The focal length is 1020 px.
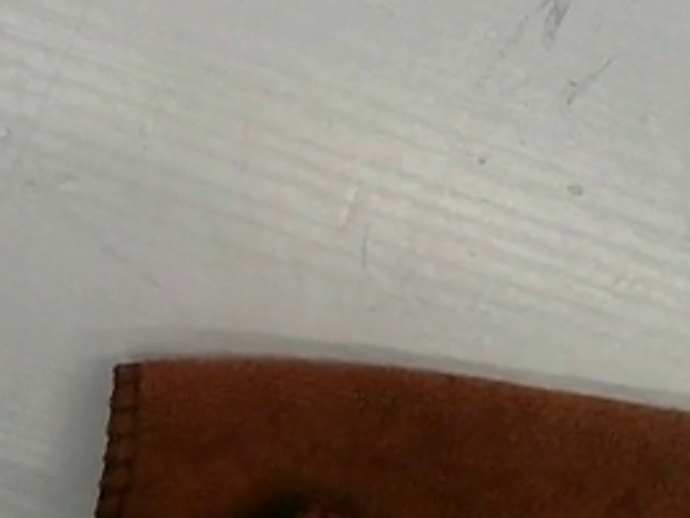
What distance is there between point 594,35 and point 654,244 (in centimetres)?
3.9

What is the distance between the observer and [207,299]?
0.180m

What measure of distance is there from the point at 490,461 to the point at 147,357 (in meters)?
0.064

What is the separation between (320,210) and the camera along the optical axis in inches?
7.21

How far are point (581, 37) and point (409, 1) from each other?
3.1cm

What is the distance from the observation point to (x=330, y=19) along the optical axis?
7.18 inches

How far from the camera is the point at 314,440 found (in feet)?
0.587

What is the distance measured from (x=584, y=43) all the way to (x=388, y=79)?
0.116 feet

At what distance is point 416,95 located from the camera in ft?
0.609

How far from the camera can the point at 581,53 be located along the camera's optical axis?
7.53 inches

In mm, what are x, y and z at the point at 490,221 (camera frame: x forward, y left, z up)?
(189, -25, 6)

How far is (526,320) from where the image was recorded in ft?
0.627

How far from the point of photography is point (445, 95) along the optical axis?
0.613 ft

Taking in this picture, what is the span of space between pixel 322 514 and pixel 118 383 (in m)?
0.043

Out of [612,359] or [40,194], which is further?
[612,359]

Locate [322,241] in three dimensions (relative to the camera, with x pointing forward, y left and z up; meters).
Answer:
(0.183, 0.004, 0.003)

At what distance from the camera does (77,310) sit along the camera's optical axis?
0.175 metres

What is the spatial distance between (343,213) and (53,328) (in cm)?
5.5

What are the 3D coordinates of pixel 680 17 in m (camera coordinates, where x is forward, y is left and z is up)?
(0.194, -0.058, 0.041)
